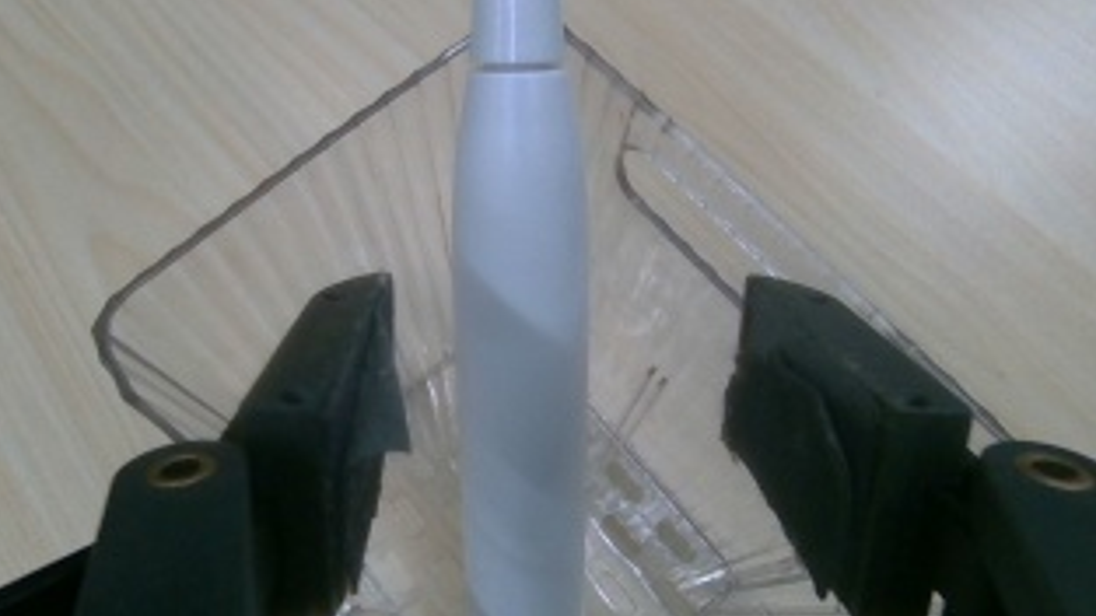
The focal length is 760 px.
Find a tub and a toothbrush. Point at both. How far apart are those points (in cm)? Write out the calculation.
Tub: at (194, 253), depth ≈ 11.8 cm
Toothbrush: at (519, 348), depth ≈ 11.8 cm
Offset in the image plane ≈ 5.3 cm
Depth offset = 11.8 - 11.8 = 0.0 cm
Distance = sqrt(offset in the image plane^2 + depth offset^2) = sqrt(5.3^2 + 0.0^2) = 5.3 cm
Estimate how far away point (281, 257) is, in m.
0.133
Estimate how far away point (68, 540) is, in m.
0.203
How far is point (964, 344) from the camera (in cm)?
22.6
